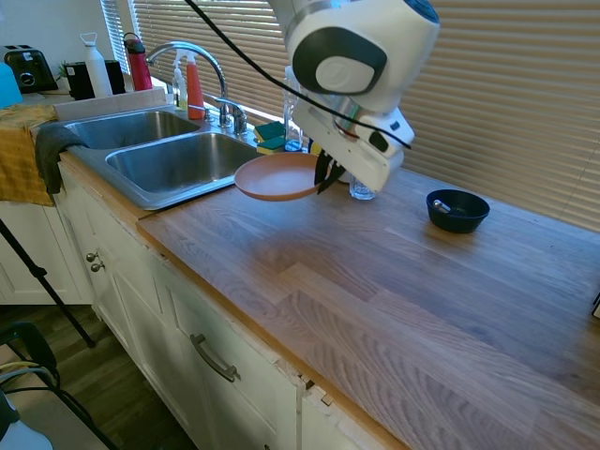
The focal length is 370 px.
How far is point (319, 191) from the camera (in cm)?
66.8
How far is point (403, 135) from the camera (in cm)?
51.7
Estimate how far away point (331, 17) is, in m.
0.39
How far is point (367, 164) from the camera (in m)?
0.56
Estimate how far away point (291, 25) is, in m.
0.42
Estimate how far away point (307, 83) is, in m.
0.43
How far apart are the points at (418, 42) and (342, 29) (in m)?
0.09
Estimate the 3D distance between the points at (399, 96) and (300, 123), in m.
0.18
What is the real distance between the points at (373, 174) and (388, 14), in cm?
22.1
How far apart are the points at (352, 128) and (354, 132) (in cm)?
0.6
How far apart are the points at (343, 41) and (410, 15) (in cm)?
7.9
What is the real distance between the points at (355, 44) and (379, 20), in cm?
3.8
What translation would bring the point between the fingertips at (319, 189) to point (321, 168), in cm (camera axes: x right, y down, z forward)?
0.1, -3.3, -4.6
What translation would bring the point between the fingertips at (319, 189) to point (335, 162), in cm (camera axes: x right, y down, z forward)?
2.2, -3.8, -7.3
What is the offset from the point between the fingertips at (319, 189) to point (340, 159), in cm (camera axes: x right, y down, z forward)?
2.9, -3.9, -9.4
